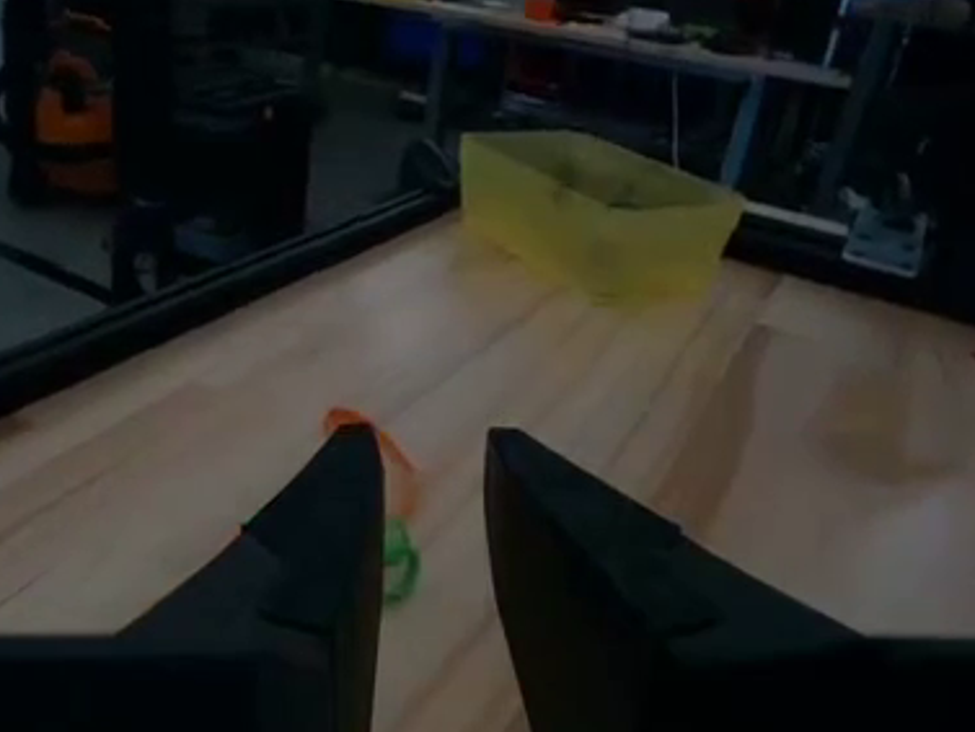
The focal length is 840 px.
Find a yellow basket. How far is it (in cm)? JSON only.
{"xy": [621, 226], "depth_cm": 53.4}
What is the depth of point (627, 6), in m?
2.748
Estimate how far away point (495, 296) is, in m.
0.537
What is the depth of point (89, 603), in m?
0.279
